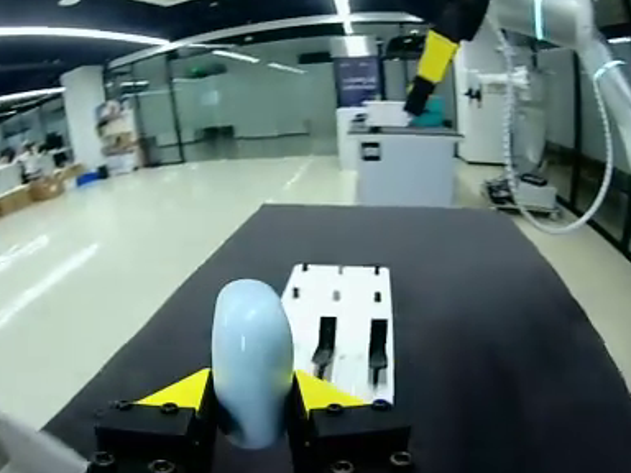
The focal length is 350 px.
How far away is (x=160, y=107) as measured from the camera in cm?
553.4

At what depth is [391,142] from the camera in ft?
8.46

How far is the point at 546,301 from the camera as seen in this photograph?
1.494 ft

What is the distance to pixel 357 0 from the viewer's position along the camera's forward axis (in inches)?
168.08

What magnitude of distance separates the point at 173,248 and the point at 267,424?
8.705 feet

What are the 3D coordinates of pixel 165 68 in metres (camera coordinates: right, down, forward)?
(-2.605, -3.089, 5.297)

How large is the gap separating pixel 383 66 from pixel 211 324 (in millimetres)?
5118

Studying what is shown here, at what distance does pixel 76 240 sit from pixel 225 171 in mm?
2432

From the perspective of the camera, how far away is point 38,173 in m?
4.66

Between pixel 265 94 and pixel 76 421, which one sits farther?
pixel 265 94

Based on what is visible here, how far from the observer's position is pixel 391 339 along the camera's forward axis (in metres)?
0.40

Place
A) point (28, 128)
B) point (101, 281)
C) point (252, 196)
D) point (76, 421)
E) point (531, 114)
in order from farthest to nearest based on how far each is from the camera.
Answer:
point (28, 128)
point (252, 196)
point (531, 114)
point (101, 281)
point (76, 421)

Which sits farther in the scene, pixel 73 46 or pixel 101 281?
pixel 73 46

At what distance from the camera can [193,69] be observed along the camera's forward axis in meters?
5.34

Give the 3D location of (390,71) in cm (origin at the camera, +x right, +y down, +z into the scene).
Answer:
(117.8, -243.4, 467.1)

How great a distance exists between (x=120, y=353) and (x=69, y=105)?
6.67m

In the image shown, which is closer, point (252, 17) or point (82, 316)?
point (82, 316)

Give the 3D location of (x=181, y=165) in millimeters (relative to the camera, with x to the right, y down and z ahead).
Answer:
(-2270, -1248, 5545)

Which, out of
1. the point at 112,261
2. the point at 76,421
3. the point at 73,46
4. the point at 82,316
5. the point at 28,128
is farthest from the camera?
the point at 28,128

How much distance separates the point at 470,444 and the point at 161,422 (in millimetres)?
299

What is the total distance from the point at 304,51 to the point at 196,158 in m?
2.64

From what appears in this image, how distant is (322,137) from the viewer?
5.45 meters

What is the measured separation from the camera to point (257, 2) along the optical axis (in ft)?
13.62
